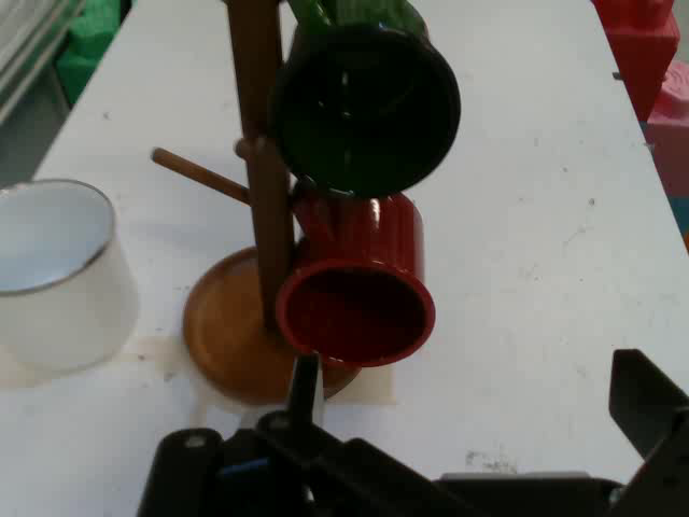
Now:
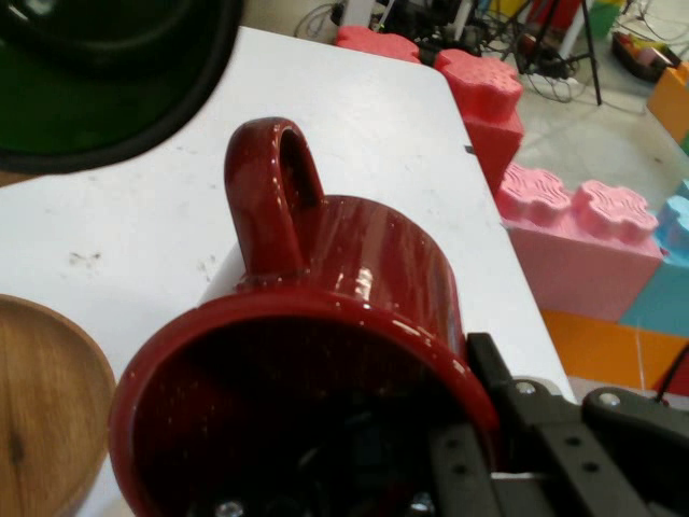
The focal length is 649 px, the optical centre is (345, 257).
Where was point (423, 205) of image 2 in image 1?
[575, 137]
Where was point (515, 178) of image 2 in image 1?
[676, 76]
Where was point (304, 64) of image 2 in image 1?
[464, 18]
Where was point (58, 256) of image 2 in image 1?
hidden
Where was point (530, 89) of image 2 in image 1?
out of view
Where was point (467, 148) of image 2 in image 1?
[615, 74]
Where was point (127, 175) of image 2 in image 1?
hidden
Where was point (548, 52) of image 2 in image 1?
out of view
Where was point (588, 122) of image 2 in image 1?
out of view
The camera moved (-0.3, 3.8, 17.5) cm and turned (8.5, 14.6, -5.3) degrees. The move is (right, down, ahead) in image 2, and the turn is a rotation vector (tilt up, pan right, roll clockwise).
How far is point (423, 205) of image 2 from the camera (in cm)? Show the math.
Match in image 1: (575, 137)
Lens distortion: small
With the camera's turn undone = (575, 137) rotated by (-8.5, -14.6, 5.3) degrees = (404, 252)
Disparity in y = 252 - 205 = 47 px
Pixels from centre = 252 - 257 = -5 px
Depth = (focal length * move down - pixels from centre * move ahead) / disparity = (649 * 3.8 - (-5) * 17.5) / 47 = (2466.2 - (-87.5)) / 47 = 2553.7 / 47 = 54.3 cm
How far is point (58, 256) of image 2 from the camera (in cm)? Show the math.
Match in image 1: hidden, so can't triangulate
Estimated depth: about 39.3 cm
